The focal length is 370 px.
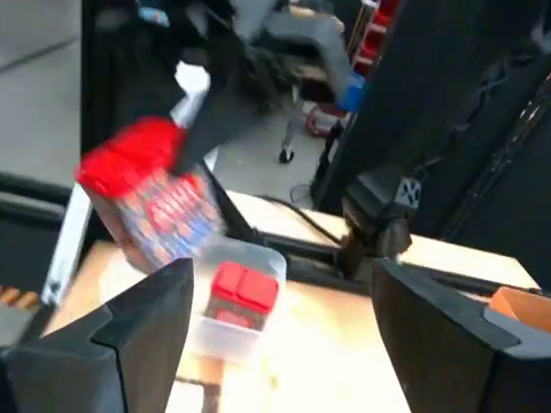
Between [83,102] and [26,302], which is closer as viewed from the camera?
[83,102]

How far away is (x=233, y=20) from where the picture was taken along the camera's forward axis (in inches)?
8.30

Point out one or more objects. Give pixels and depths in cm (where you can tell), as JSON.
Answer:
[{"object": "held box", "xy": [150, 195], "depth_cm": 20.1}, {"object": "clear tray", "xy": [226, 339]}]

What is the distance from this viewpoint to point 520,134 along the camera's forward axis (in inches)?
43.26

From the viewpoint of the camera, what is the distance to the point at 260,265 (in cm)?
44.9

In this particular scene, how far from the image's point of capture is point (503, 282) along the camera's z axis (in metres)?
0.675

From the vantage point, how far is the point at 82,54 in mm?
335

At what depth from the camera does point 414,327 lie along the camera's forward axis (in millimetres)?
84

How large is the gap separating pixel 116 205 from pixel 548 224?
54.06 inches

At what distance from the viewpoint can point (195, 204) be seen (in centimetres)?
22.9

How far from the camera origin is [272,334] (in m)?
0.436

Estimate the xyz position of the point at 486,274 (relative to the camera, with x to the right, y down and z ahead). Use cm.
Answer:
(36.9, 12.0, 68.0)

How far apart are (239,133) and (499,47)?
0.315 m

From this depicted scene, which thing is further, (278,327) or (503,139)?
(503,139)

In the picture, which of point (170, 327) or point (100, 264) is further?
point (100, 264)

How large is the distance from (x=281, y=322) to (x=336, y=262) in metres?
0.139

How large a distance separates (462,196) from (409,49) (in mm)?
501

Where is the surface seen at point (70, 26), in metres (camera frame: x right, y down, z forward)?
(-2.301, -2.017, 3.992)
